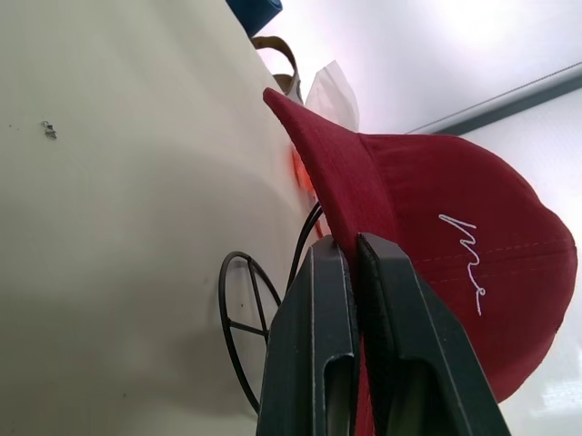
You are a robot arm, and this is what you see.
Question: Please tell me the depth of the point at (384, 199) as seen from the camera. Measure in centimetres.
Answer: It's roughly 13.8 cm from the lens.

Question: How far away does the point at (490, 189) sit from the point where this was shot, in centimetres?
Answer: 15.2 cm.

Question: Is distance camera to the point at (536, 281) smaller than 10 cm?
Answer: No.

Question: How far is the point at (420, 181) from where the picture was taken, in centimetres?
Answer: Maybe 15.1 cm.

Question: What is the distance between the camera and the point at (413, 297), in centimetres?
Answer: Its depth is about 6.6 cm.

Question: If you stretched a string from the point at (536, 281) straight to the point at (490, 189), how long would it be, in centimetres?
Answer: I'd say 4.1 cm.

